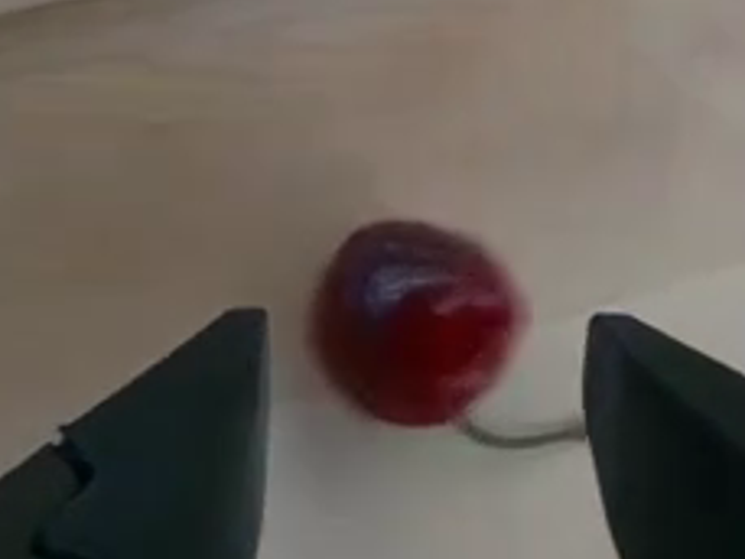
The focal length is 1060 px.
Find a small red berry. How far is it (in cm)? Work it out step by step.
Position in the image: (421, 323)
Endpoints: (322, 277), (499, 366)
Span in the image = √((499 − 322)² + (366 − 277)²) = 198 px
Real span ≈ 2.2 cm
Distance = focal length × real span / span in the image = 1060 × 2.2 / 198 = 11.8 cm
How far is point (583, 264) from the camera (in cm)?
13.9
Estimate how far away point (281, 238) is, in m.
0.123
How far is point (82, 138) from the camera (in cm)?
11.3
